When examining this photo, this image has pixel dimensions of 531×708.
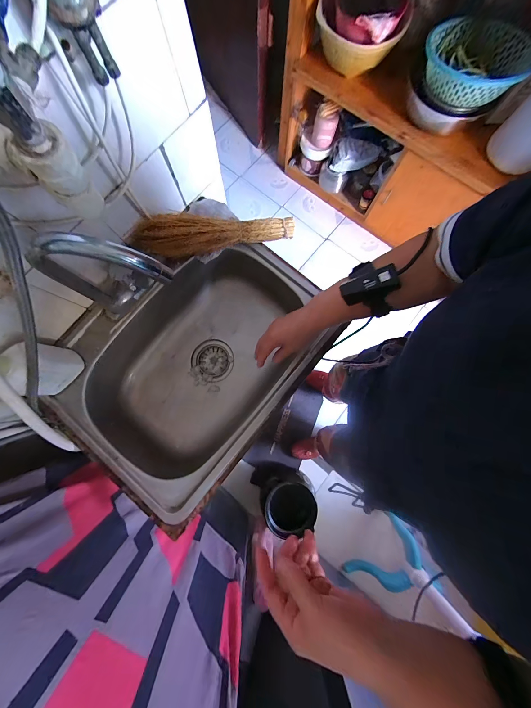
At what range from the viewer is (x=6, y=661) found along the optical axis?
1.006ft

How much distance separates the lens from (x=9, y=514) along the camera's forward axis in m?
0.399

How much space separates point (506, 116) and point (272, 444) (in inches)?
55.24

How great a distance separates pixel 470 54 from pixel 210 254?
3.288ft

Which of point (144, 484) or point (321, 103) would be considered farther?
point (321, 103)

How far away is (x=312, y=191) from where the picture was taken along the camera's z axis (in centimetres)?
128.4

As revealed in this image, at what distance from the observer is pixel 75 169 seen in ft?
0.700

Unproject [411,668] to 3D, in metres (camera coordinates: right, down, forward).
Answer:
(0.122, 0.264, 0.237)

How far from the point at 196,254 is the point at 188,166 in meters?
0.184

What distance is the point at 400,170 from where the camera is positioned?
88.7 centimetres

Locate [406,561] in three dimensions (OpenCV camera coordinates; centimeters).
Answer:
(47.2, 69.3, 92.5)

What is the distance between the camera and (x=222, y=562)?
675 millimetres

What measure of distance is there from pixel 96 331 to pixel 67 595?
1.373ft

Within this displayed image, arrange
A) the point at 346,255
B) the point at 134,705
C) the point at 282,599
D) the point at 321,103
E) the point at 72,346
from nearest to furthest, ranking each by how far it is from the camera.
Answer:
the point at 282,599
the point at 134,705
the point at 72,346
the point at 321,103
the point at 346,255

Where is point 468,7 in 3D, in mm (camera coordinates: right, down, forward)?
(587, -1011, 698)

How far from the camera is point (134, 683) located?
372 mm

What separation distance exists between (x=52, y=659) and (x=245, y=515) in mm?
778

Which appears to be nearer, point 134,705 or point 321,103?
point 134,705

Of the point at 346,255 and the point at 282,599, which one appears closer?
the point at 282,599

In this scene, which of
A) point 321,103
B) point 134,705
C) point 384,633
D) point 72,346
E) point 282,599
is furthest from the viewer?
point 321,103

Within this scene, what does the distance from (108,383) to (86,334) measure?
0.710 ft

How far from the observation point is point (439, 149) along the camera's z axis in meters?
0.796

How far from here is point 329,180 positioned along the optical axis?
1.164 metres
